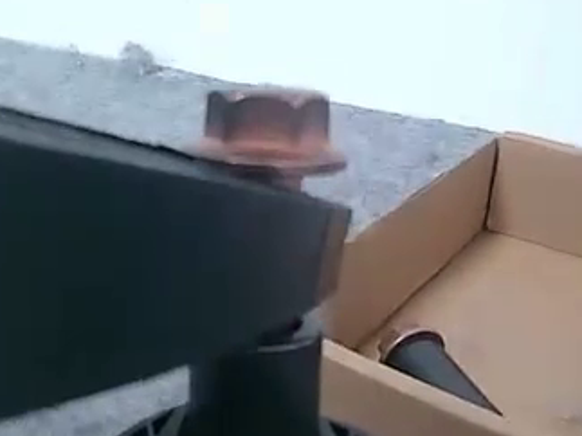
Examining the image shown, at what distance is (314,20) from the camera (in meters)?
0.473

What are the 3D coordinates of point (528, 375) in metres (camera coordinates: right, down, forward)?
(0.072, 0.048, 0.243)

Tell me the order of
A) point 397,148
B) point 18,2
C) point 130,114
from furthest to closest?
point 18,2 → point 130,114 → point 397,148

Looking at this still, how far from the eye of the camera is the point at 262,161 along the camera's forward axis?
9.3cm

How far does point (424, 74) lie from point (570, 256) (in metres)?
0.178

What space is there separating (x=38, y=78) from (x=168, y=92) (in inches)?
3.58

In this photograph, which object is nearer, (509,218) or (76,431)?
(76,431)

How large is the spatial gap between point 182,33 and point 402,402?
15.21 inches

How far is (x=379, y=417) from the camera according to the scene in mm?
190

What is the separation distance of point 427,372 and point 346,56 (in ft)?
0.943

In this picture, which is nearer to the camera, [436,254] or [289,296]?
[289,296]

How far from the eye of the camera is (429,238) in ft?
0.922

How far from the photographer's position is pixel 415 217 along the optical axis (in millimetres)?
268

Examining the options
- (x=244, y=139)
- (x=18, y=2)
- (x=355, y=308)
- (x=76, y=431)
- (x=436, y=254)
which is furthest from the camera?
(x=18, y=2)

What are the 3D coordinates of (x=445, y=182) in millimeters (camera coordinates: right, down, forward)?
(54, -12, 281)

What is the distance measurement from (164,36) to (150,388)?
33.7cm

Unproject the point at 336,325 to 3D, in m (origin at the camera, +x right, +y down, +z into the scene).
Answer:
(0.013, 0.032, 0.240)

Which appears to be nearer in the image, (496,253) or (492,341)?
(492,341)

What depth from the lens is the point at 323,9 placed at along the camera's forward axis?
1.532ft

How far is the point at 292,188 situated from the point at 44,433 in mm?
154

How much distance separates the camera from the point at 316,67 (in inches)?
19.08

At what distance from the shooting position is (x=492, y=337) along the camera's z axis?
0.260 m

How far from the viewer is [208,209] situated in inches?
2.98
